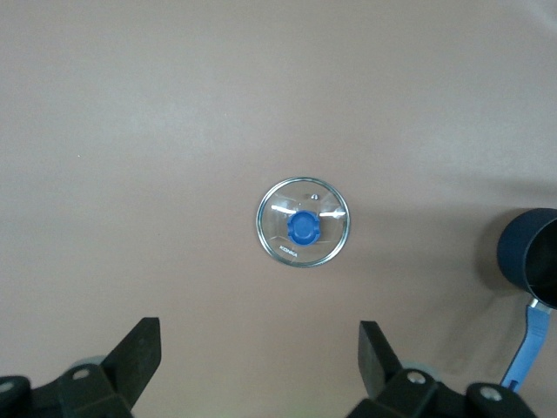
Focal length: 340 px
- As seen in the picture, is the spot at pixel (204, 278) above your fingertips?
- Yes.
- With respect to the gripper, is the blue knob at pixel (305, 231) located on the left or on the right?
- Easy: right.
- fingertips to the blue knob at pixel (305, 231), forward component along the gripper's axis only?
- It's 412 mm.
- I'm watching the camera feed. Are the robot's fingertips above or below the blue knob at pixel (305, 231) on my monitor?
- In the image, the robot's fingertips are below the blue knob at pixel (305, 231).
